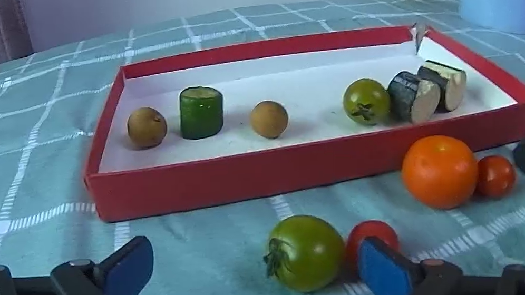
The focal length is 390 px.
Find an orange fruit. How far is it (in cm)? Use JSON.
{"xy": [439, 166], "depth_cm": 18.8}
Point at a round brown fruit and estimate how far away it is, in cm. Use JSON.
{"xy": [146, 124], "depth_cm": 27.1}
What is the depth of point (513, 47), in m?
0.43
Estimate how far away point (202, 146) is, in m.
0.27
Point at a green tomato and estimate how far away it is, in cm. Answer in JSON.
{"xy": [304, 256], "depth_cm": 15.3}
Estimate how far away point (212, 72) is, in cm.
36.3
